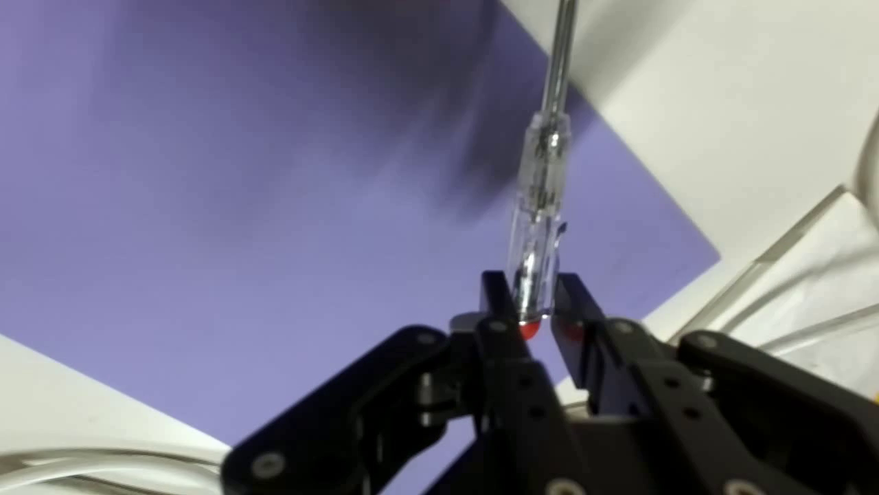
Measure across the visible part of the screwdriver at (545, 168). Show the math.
Actual span ≈ 1.4 cm
Endpoints: (519, 165), (566, 171)
Span in the image = √((566 - 519)² + (171 - 165)²) = 47 px
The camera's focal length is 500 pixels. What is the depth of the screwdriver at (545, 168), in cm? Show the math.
Distance = focal length × actual span / span in the image = 500 × 1.4 / 47 = 14.9 cm
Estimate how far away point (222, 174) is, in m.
0.209
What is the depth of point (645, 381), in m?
0.098
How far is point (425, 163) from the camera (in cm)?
21.4
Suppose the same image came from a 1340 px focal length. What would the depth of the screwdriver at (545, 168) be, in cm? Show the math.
Distance = focal length × actual span / span in the image = 1340 × 1.4 / 47 = 39.9 cm
